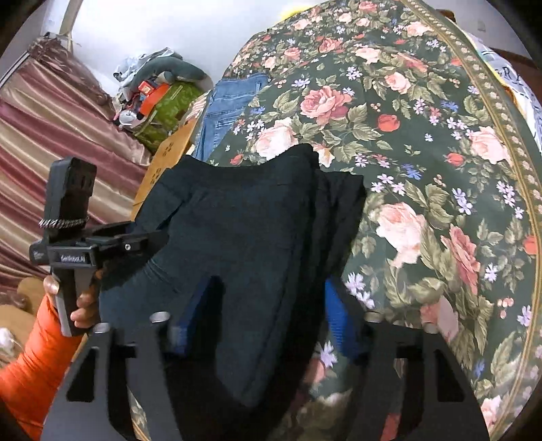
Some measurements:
<question>Depth to the surface at (x=382, y=235), please. In cm, please. Tell me briefly.</question>
<answer>Somewhere near 12.2cm.</answer>
<question>State how much farther from the camera the surface at (x=343, y=56) is than the surface at (x=434, y=276). In cm, please. Answer in a sentence.</question>
<answer>The surface at (x=343, y=56) sits 12.0cm further back.</answer>
<question>Estimate how far from the lens the surface at (x=318, y=349) is. In cm, please. Tell me briefly.</question>
<answer>9.4cm or so.</answer>
<question>The surface at (x=193, y=150) from the surface at (x=288, y=144), distance (cm)? Tell me briefly.</question>
<answer>39.7cm or so.</answer>
<question>How far away from the viewer does the surface at (x=188, y=251) sit (cm)? Tell me briefly.</question>
<answer>Roughly 14.3cm from the viewpoint.</answer>
<question>What is the distance between the camera and the surface at (x=288, y=144) (cm)? Tell me briefly.</question>
<answer>22.1cm or so.</answer>
<question>Now find how far the surface at (x=434, y=276) is from the surface at (x=343, y=56). In cm, please. Tell me briefly.</question>
<answer>approx 29.5cm</answer>
<question>distance camera the surface at (x=193, y=150)
In cm, please. Answer in a sentence.</question>
<answer>The depth is 52.4cm.</answer>
